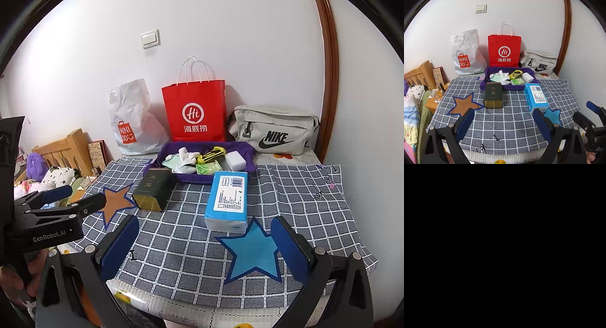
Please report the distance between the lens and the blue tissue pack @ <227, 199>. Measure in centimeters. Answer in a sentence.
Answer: Seen from the camera, the blue tissue pack @ <227, 199> lies at a depth of 34.0 cm.
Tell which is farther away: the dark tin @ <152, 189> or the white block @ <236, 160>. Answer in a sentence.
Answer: Measured from the camera, the farther of the dark tin @ <152, 189> and the white block @ <236, 160> is the white block.
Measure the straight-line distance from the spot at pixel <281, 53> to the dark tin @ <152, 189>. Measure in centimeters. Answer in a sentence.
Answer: The distance of the spot at pixel <281, 53> from the dark tin @ <152, 189> is about 70.8 cm.
